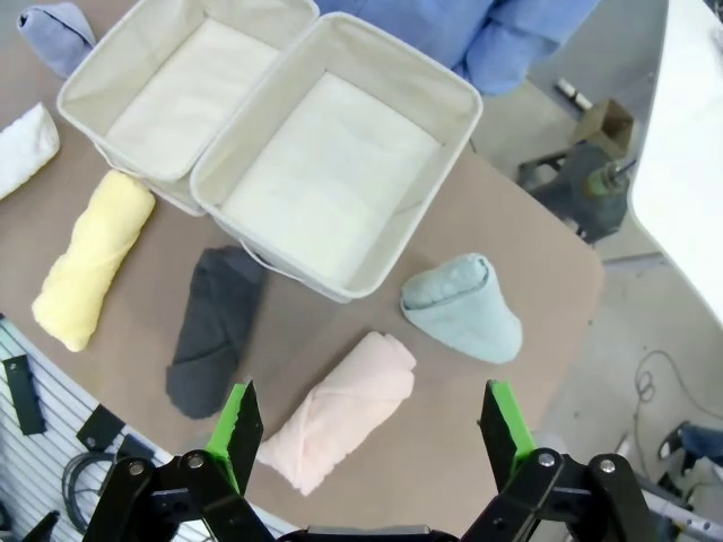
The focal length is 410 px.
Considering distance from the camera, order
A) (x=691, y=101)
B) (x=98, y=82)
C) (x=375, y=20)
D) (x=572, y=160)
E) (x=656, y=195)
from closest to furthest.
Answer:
(x=98, y=82)
(x=375, y=20)
(x=656, y=195)
(x=691, y=101)
(x=572, y=160)

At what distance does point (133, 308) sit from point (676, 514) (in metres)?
2.056

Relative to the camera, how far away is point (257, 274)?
1.511ft

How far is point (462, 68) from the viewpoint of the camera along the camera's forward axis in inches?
24.20

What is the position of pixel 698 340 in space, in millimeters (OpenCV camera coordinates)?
(1940, 347, 1772)

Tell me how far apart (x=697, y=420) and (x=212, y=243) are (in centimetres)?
267.7

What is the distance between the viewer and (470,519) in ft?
1.788

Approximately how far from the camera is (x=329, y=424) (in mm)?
444

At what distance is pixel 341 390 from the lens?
0.455 meters

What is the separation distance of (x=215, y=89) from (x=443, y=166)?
0.341 metres

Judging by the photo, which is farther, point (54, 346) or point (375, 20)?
point (375, 20)

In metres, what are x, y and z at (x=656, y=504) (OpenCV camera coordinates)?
(1.292, 0.981, 1.259)

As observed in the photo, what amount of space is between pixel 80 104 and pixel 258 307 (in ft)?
1.172

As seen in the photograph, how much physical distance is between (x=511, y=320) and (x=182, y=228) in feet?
1.458

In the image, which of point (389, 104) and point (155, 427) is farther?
point (389, 104)

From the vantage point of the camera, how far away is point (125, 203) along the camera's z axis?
1.397 feet

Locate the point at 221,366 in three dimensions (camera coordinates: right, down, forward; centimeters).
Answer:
(-15.9, 9.7, 43.9)

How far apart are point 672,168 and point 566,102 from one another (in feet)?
4.058

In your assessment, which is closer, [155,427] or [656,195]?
[155,427]

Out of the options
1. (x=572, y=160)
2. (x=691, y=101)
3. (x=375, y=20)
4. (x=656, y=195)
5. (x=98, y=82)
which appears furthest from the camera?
(x=572, y=160)

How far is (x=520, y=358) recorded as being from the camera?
1.874 feet

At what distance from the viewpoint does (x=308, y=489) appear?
0.448m

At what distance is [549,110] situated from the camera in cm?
169.4
